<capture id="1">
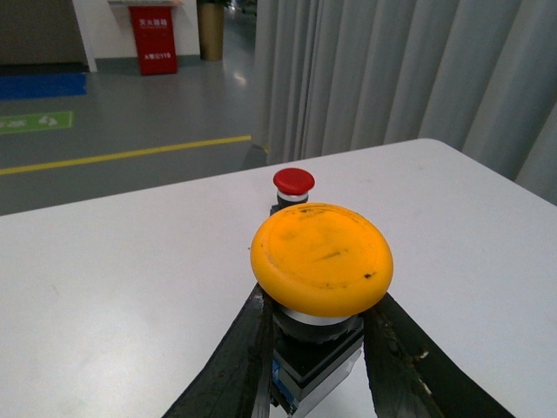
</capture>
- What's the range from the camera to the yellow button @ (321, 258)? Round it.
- 8 centimetres from the camera.
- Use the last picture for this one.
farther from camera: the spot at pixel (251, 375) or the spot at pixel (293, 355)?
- The more distant is the spot at pixel (293, 355).
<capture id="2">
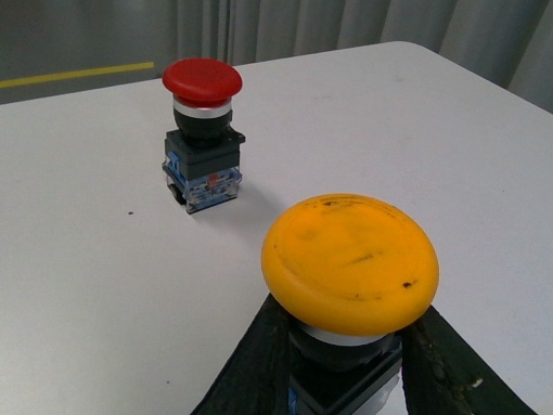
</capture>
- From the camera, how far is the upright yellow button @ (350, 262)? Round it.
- Around 8 centimetres.
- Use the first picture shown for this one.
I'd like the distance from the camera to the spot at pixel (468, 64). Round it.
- Maybe 79 centimetres.
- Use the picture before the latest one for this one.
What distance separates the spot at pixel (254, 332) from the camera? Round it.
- It's roughly 7 centimetres from the lens.
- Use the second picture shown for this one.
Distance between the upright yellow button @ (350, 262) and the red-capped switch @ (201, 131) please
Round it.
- Close to 16 centimetres.
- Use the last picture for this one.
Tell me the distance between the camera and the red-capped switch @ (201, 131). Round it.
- 23 centimetres from the camera.
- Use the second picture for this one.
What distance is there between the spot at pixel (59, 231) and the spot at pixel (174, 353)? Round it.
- About 10 centimetres apart.
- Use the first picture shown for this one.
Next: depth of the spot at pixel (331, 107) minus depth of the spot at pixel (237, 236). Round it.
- It's 90 centimetres farther away.
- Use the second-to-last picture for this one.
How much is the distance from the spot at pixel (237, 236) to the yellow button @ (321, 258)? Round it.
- About 29 centimetres, straight-line.
